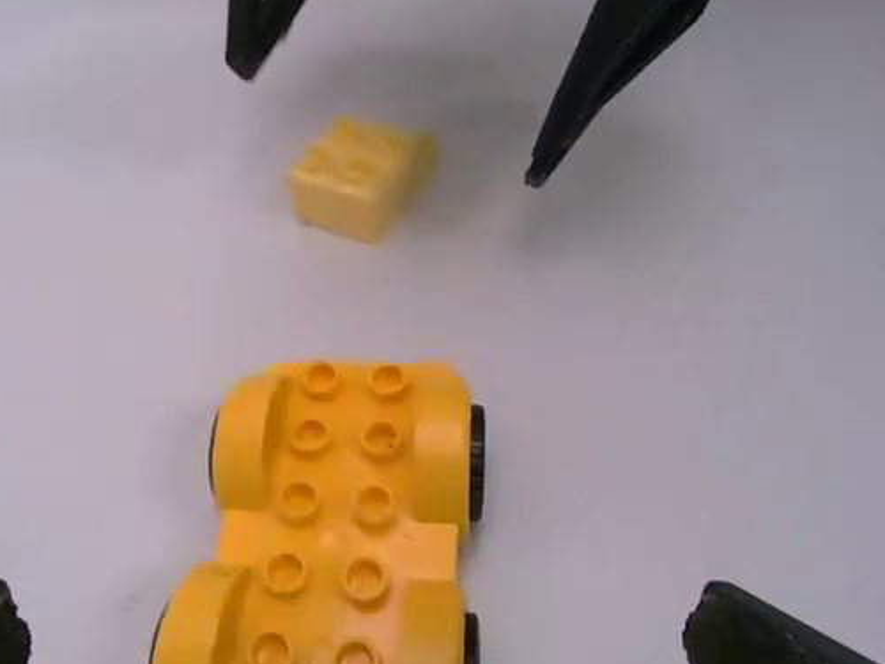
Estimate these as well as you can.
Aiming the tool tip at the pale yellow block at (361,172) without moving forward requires 0.4 cm to the right and 3.3 cm up.
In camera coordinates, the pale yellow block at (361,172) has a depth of 21.7 cm.
